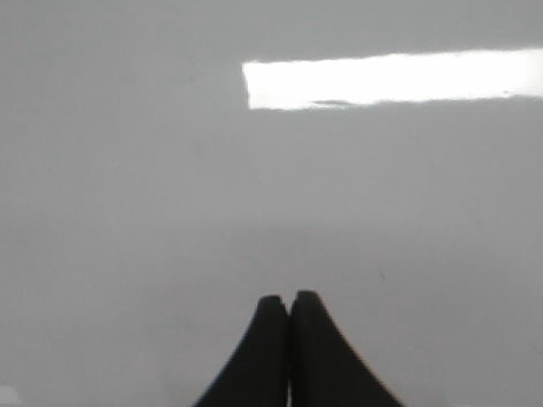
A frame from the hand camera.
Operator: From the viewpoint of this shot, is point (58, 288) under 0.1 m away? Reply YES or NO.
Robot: NO.
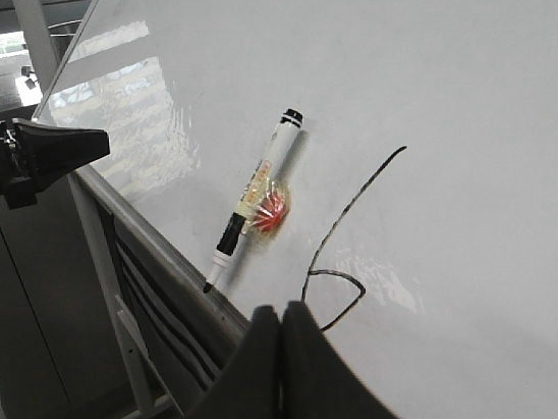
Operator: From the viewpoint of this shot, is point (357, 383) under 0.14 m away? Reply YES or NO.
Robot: YES.
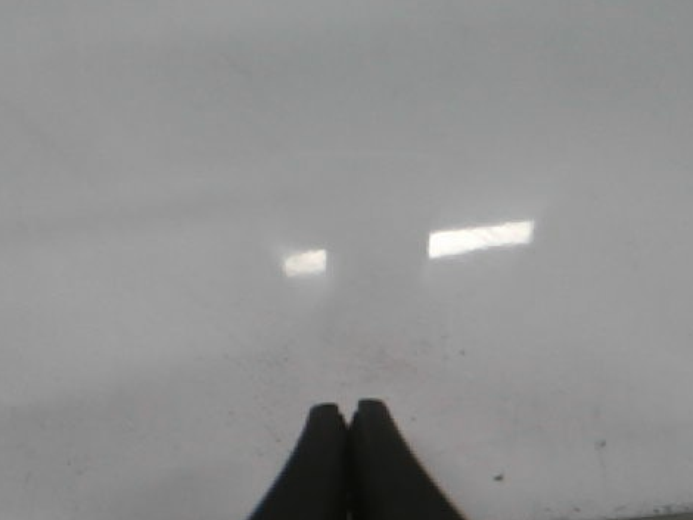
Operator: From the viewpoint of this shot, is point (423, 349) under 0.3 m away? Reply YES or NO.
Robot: YES.
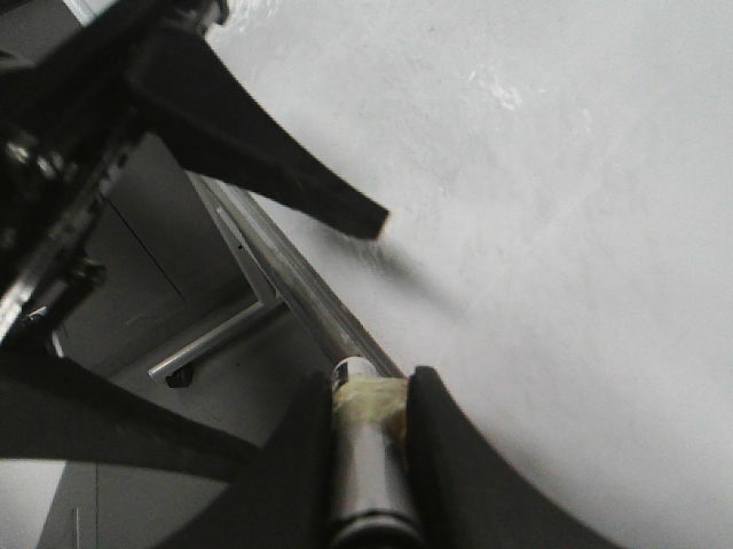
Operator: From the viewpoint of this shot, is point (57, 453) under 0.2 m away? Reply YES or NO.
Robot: YES.
